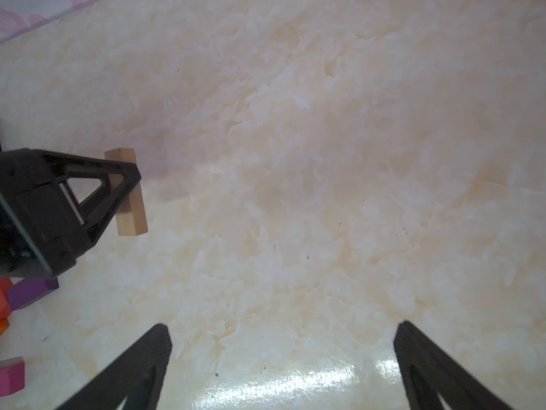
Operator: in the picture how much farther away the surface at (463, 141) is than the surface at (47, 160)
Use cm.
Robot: 9.6 centimeters.
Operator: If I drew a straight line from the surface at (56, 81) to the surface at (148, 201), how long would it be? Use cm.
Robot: 26.6 centimeters.
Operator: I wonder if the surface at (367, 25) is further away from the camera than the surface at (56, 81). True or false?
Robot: False.
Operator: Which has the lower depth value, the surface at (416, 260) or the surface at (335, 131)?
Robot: The surface at (416, 260).
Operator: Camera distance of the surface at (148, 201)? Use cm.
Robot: 30.5 centimeters.
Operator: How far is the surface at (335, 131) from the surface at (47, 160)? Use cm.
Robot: 25.4 centimeters.
